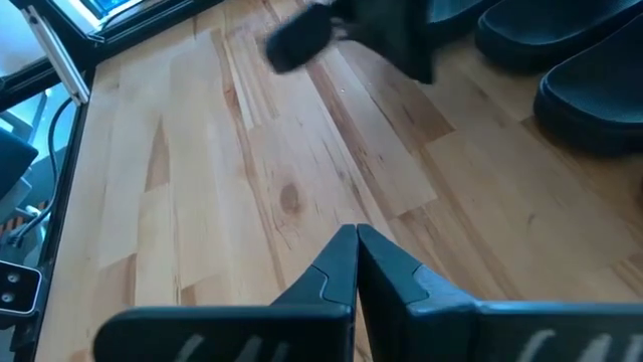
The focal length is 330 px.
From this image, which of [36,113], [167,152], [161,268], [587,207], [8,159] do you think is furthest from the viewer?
[36,113]

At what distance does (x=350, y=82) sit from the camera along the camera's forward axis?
1.132 ft

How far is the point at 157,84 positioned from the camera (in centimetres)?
45.9

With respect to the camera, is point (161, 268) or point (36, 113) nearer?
point (161, 268)

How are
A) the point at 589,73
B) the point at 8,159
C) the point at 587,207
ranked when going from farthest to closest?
the point at 8,159
the point at 589,73
the point at 587,207

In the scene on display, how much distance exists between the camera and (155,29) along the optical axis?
21.70 inches

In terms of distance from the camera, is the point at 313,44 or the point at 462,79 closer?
the point at 313,44

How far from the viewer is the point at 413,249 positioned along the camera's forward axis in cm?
23.1

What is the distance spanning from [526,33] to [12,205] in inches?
63.08

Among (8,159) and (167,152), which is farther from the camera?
(8,159)

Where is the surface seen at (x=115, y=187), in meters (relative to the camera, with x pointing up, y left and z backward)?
(-0.006, 0.238, -0.361)

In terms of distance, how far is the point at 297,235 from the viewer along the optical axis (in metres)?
0.264

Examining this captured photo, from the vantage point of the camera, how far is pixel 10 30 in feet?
1.747

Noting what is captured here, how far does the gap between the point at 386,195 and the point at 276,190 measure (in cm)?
9.9

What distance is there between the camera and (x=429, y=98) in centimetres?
30.3

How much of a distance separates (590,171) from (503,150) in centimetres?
5.6

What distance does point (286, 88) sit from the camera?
1.214 ft

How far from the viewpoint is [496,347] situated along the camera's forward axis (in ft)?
0.118

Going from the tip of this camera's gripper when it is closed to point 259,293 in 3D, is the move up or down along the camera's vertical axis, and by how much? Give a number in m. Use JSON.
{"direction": "down", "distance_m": 0.065}

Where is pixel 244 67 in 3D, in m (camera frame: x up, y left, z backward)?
(0.147, 0.107, -0.418)

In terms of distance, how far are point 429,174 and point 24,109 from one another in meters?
1.944

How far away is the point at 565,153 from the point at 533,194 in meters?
0.043

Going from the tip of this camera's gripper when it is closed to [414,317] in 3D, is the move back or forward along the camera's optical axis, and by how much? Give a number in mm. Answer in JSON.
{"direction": "back", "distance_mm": 54}

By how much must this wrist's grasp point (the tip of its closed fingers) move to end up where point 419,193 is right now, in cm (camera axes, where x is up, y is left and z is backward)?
(1.0, -6.1, -14.4)

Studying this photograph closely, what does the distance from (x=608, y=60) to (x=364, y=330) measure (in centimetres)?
26.5

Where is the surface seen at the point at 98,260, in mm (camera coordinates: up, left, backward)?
(-75, 219, -309)

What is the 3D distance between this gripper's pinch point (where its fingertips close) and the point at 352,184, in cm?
16.8
